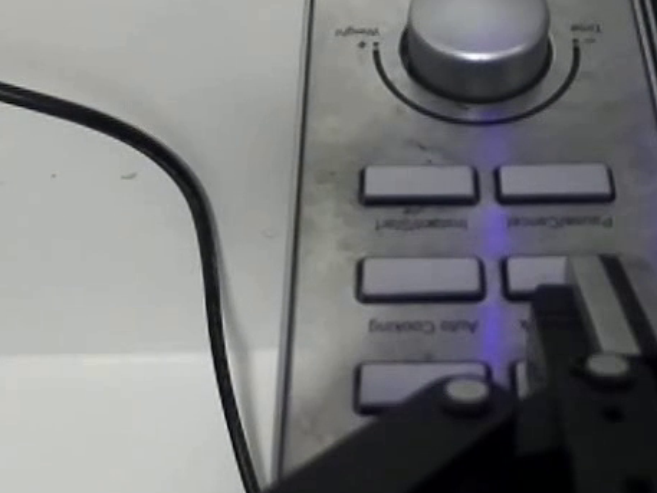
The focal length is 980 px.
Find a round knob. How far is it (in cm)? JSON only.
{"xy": [479, 51], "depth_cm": 20.3}
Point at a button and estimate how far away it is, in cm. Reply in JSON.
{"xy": [390, 278], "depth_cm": 18.1}
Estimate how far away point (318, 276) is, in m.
0.182
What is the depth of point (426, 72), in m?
0.209
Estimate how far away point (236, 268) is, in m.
0.442
